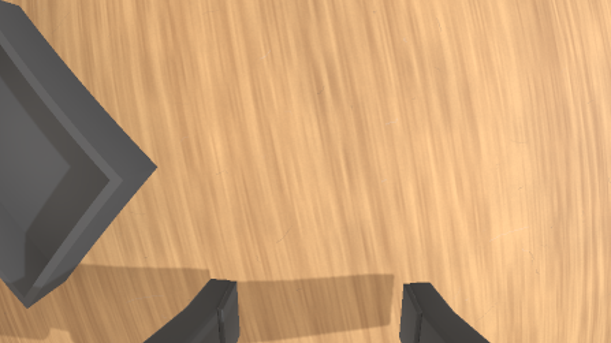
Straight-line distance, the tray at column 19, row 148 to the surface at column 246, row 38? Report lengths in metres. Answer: 0.112
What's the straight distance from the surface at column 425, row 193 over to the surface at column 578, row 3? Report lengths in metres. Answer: 0.106
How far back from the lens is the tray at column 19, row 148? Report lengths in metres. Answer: 0.158
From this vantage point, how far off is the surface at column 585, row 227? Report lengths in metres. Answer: 0.158
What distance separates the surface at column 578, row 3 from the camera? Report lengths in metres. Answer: 0.144
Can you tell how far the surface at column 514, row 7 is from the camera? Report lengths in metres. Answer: 0.146
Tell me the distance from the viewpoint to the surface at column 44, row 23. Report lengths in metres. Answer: 0.153
